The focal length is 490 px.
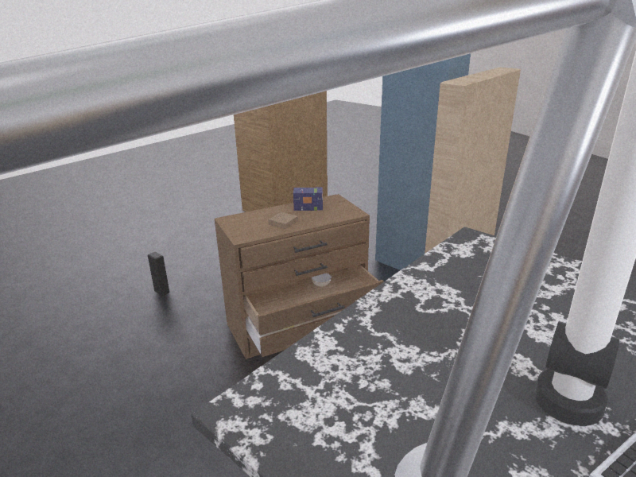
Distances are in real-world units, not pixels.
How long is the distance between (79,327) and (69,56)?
7.032 ft

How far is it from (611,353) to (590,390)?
0.081m

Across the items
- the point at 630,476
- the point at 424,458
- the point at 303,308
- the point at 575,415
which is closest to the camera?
the point at 424,458

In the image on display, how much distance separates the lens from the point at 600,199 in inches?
25.18

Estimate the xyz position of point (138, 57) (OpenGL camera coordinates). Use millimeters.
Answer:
(-88, 88, -240)

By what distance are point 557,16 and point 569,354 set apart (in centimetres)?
55.6

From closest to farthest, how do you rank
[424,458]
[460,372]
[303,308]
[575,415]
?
[460,372] < [424,458] < [575,415] < [303,308]

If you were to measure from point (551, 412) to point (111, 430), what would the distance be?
4.543ft

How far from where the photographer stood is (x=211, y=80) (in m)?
0.251

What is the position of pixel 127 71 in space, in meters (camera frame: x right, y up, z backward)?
(-0.092, 0.081, -0.237)

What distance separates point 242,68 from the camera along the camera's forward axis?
25.6 cm

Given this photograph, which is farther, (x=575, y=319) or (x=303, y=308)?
(x=303, y=308)

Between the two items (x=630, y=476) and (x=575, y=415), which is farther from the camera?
(x=575, y=415)

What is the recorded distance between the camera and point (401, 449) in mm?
726

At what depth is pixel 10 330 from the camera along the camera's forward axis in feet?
6.909

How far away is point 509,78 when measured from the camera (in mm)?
1812

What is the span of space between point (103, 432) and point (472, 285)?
1269 millimetres

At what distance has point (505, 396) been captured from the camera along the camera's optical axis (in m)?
0.817

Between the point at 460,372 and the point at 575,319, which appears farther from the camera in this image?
the point at 575,319

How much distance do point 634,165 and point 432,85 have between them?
1549 mm

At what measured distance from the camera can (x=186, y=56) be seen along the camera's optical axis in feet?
0.807

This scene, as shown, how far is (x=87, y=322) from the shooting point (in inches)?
84.58

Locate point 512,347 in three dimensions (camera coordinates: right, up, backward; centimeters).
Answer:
(18.3, -10.3, -46.2)
